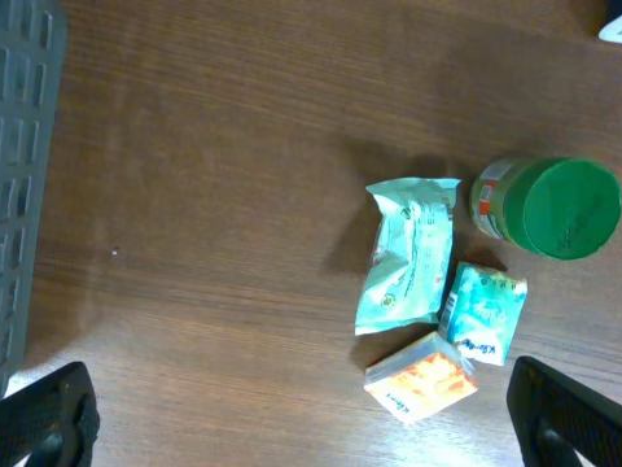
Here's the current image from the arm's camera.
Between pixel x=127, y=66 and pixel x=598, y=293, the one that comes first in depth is pixel x=127, y=66.
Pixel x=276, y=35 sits 0.319 m from the camera.
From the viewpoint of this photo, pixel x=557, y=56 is 0.334 m away.
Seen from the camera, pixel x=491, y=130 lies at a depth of 0.341 m.
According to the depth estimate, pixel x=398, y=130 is 0.337 m from the camera.
